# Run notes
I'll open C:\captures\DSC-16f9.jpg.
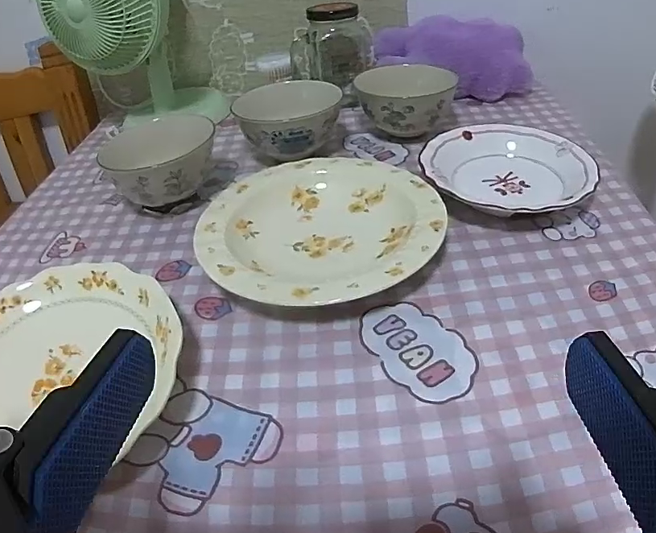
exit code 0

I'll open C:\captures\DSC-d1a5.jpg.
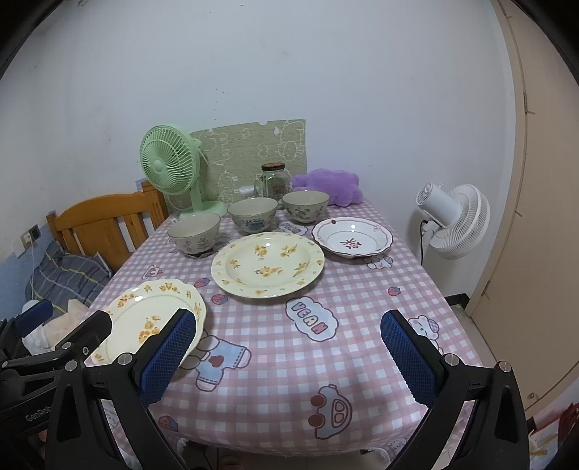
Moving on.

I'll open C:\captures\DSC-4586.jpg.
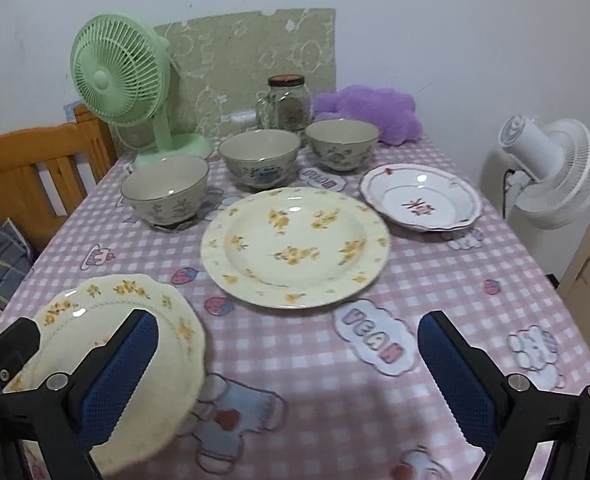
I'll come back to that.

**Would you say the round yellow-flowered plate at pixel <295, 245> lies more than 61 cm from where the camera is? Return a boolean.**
false

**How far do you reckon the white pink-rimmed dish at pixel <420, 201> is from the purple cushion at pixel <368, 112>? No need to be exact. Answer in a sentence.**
The segment joining the white pink-rimmed dish at pixel <420, 201> and the purple cushion at pixel <368, 112> has a length of 25 cm.

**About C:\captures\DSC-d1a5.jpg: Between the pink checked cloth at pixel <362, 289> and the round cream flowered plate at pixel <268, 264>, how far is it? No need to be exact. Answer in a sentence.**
The 3D distance between the round cream flowered plate at pixel <268, 264> and the pink checked cloth at pixel <362, 289> comes to 19 cm.

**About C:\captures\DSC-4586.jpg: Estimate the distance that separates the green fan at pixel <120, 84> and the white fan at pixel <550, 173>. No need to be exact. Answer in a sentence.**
A straight line from the green fan at pixel <120, 84> to the white fan at pixel <550, 173> would be 88 cm long.

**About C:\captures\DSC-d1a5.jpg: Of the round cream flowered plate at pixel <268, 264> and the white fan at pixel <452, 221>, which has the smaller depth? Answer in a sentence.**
When the round cream flowered plate at pixel <268, 264> and the white fan at pixel <452, 221> are compared by distance to the camera, the closer is the round cream flowered plate.

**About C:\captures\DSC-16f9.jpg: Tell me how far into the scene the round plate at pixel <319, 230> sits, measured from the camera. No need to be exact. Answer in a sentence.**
The estimated depth of the round plate at pixel <319, 230> from the camera is 44 cm.

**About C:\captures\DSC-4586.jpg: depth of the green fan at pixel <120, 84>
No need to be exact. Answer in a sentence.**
From where the picture was taken, the green fan at pixel <120, 84> is about 42 cm away.

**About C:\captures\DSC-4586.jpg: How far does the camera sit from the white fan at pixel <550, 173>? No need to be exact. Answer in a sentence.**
The distance between the lens and the white fan at pixel <550, 173> is 55 cm.

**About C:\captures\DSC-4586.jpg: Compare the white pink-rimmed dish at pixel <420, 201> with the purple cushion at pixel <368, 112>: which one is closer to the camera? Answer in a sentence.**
Between the white pink-rimmed dish at pixel <420, 201> and the purple cushion at pixel <368, 112>, the one that comes first in depth is the white pink-rimmed dish.

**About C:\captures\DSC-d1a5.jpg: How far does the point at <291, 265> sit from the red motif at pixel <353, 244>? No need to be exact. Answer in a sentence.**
The real-world distance between the red motif at pixel <353, 244> and the point at <291, 265> is approximately 16 cm.

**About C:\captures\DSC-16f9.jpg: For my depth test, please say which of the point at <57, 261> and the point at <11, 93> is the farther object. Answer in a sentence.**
Comparing how far the point at <57, 261> and the point at <11, 93> are from the camera, the farther is the point at <11, 93>.

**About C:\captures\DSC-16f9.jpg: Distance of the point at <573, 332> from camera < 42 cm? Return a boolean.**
true

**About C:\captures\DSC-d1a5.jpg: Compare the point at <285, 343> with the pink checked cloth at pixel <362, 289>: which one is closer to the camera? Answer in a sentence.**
Between the pink checked cloth at pixel <362, 289> and the point at <285, 343>, the nearer to the camera turns out to be the point at <285, 343>.

